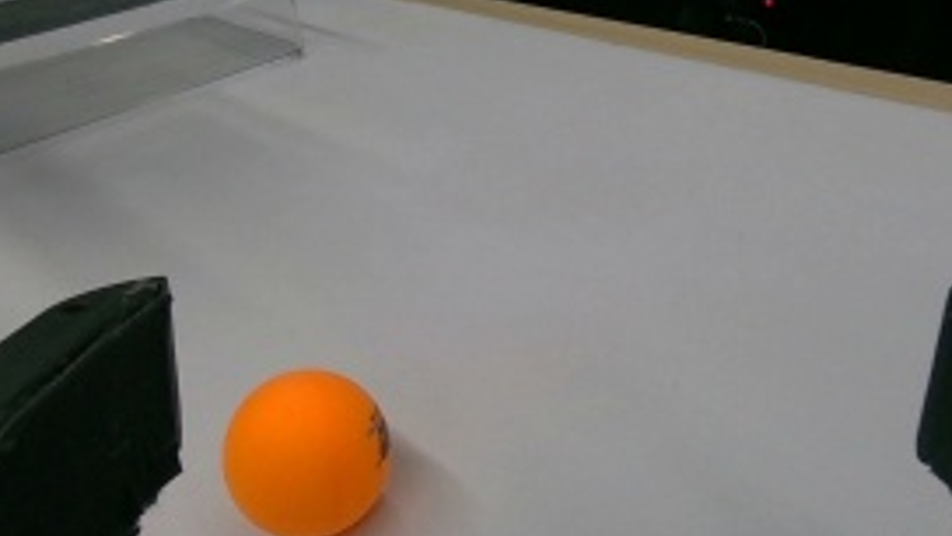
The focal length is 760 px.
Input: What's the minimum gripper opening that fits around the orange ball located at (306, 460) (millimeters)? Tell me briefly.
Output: To fit around the orange ball located at (306, 460), the fingers should spread 37 mm.
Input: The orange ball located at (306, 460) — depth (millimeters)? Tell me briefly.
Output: The range from the camera to the orange ball located at (306, 460) is 168 mm.
